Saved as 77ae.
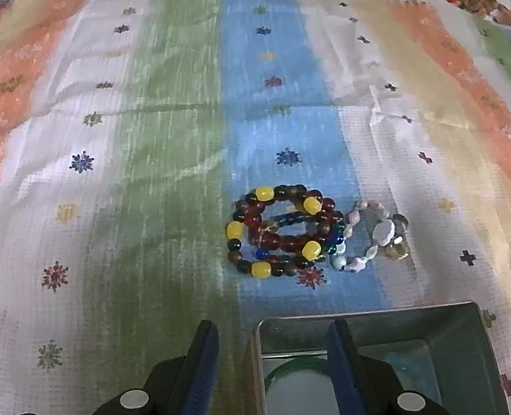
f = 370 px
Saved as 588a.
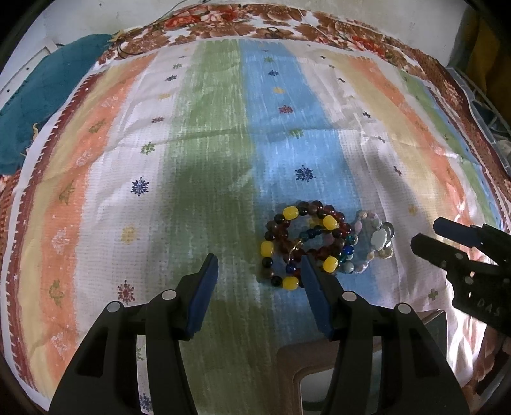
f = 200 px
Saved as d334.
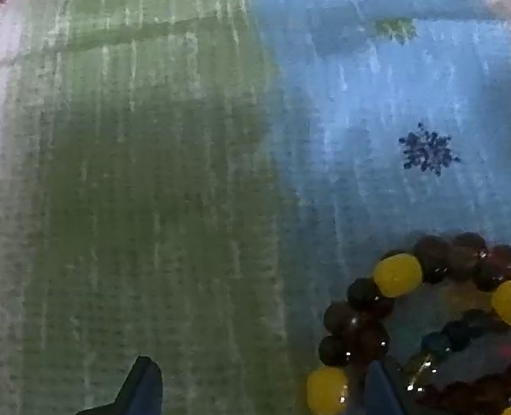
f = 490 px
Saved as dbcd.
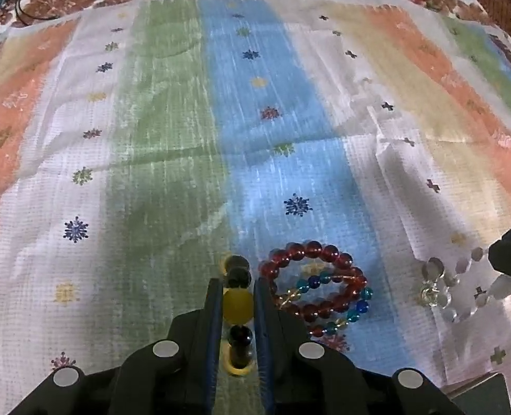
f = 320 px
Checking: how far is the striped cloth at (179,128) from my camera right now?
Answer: about 12.1 in
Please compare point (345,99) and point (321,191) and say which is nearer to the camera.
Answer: point (321,191)
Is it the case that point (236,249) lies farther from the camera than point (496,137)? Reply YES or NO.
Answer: NO
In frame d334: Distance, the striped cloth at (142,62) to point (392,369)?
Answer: about 5.8 in
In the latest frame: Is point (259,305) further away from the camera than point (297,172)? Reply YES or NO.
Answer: NO
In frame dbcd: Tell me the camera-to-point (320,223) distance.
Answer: about 10.2 in
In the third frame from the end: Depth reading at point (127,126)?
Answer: about 8.9 in
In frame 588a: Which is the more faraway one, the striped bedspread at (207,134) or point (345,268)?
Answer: the striped bedspread at (207,134)
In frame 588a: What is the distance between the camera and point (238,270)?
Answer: about 6.5 in
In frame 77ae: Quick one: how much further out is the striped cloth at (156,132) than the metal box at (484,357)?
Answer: about 6.2 in
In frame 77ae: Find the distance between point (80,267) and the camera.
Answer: about 9.7 in
